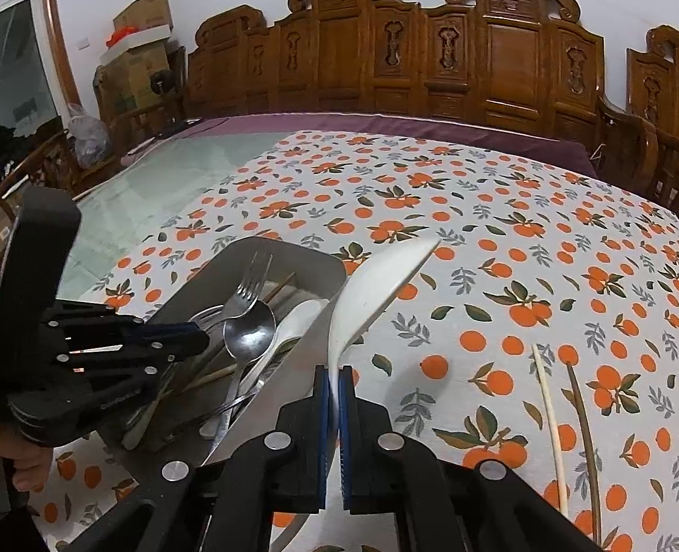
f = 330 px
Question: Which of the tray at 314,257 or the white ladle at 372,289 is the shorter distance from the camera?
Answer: The white ladle.

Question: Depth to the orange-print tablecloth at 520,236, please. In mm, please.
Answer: About 336 millimeters.

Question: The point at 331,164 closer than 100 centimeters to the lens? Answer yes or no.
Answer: Yes.

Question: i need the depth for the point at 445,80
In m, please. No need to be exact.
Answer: About 1.02 meters.

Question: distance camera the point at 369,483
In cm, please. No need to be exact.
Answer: About 7 centimeters.

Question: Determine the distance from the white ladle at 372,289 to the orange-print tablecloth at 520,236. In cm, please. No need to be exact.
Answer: About 30 centimeters.

